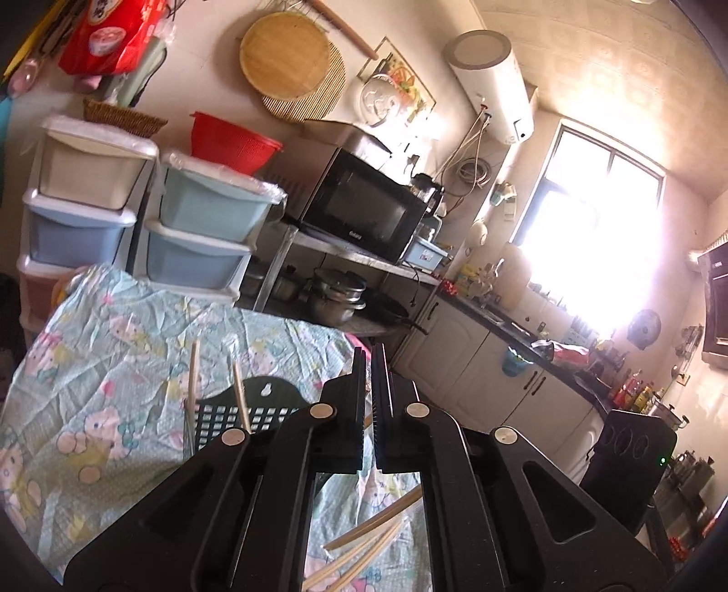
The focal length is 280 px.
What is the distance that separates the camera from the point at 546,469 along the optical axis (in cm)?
4.8

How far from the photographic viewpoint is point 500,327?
1495 millimetres

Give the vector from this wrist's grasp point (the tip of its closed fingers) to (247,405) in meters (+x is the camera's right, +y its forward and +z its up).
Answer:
(-0.123, 0.132, -0.088)

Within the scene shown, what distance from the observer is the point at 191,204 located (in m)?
0.549

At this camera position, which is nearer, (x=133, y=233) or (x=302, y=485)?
(x=302, y=485)

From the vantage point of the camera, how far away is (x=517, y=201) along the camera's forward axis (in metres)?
1.939

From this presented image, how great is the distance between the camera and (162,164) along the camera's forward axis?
0.472 meters

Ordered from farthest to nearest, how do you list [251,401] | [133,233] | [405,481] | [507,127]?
1. [507,127]
2. [133,233]
3. [405,481]
4. [251,401]

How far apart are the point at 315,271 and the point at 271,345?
0.597m

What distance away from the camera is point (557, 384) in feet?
4.089

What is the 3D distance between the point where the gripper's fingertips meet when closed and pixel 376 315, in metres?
1.467

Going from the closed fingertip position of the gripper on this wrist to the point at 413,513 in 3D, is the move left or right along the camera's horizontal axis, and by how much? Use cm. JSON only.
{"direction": "right", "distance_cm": 7.8}

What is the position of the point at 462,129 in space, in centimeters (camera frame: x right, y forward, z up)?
(71.1, 167.4, 114.8)

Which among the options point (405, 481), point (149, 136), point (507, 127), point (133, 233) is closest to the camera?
point (405, 481)

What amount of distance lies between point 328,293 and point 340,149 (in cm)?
56.3

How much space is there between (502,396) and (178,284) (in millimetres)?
1650

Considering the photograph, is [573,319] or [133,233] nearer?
[133,233]

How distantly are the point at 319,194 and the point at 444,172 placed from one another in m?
1.348

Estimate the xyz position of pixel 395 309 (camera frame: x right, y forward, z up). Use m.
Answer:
(0.194, 1.666, -0.112)

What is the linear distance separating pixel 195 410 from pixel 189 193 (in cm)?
51.0

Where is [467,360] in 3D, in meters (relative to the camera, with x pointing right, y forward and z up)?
(0.624, 1.571, -0.422)

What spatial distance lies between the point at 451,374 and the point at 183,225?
1590mm

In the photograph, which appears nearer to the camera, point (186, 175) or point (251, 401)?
point (251, 401)

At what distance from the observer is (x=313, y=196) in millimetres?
786

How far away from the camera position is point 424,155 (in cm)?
157.9

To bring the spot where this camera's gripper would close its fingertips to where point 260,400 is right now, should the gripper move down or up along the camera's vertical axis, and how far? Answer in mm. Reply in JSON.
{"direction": "down", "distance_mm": 82}

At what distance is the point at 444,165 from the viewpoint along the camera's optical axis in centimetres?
177.1
